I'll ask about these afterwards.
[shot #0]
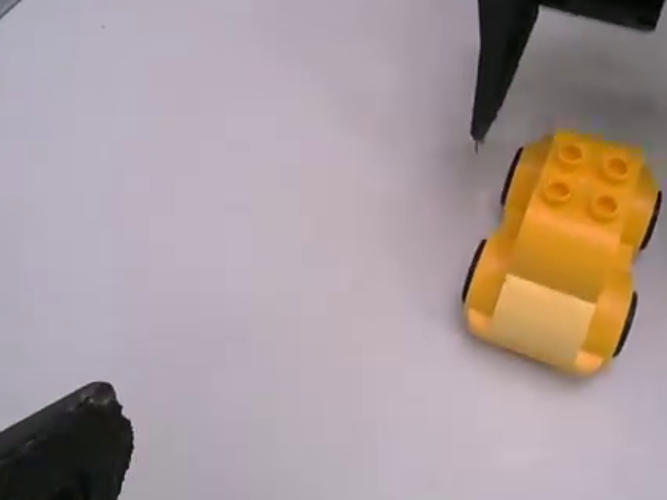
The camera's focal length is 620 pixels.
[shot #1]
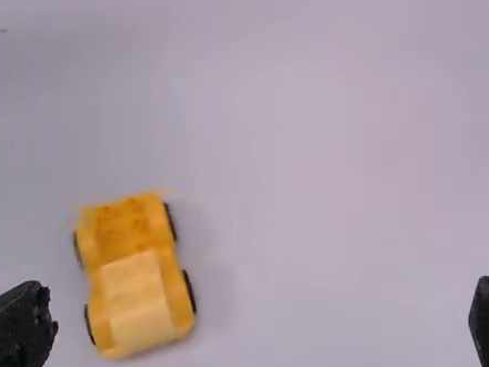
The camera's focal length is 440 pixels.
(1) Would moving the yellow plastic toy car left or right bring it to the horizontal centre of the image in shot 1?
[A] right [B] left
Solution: A
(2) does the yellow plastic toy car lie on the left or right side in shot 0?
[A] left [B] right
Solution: B
